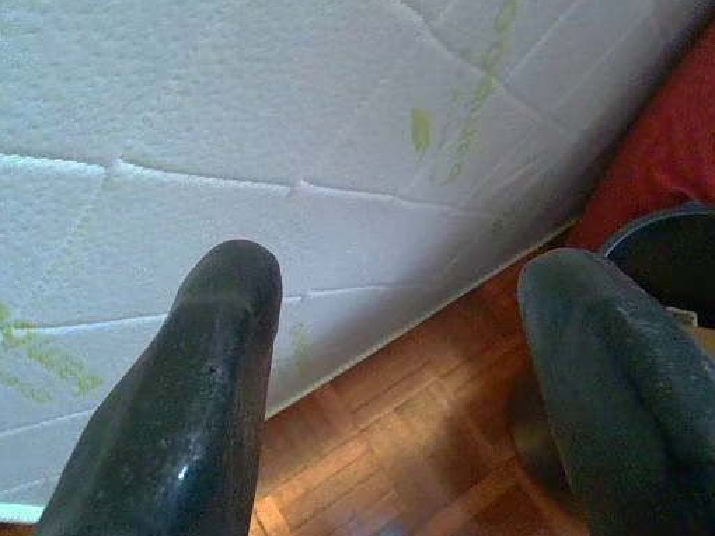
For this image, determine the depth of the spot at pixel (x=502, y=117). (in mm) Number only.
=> 361
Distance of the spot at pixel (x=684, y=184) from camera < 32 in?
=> Yes
